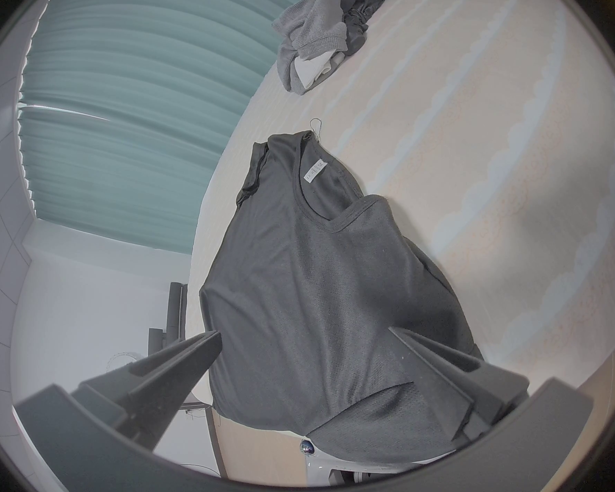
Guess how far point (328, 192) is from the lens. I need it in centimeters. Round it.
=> 19 cm
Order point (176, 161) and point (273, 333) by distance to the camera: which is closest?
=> point (273, 333)
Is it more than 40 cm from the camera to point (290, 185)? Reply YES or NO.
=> NO
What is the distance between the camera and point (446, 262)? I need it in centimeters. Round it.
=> 10 cm
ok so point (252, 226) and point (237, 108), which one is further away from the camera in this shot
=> point (237, 108)
